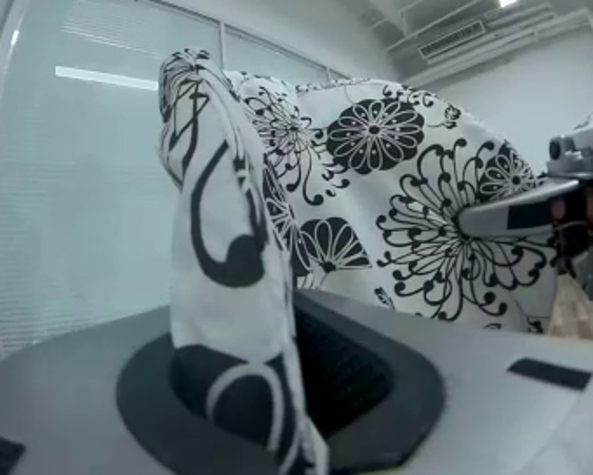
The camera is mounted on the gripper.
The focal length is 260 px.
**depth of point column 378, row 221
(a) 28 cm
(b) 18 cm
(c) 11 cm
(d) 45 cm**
b

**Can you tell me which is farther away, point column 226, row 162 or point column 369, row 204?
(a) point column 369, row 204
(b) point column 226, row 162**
a

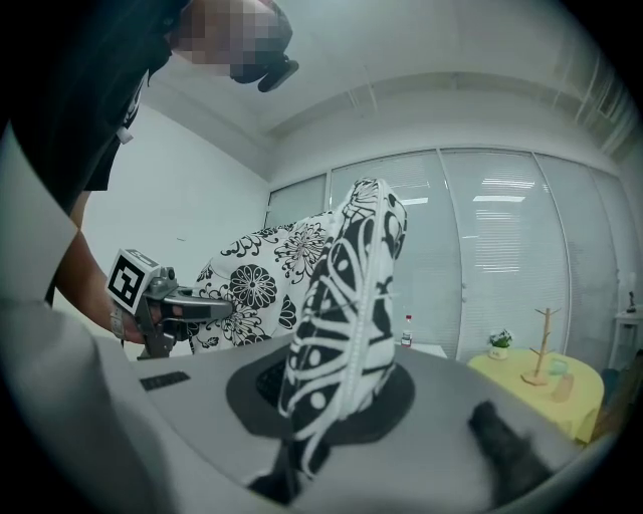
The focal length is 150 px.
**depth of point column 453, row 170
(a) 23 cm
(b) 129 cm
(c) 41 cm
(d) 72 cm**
d

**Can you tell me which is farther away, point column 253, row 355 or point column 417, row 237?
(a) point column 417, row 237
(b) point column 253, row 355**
a

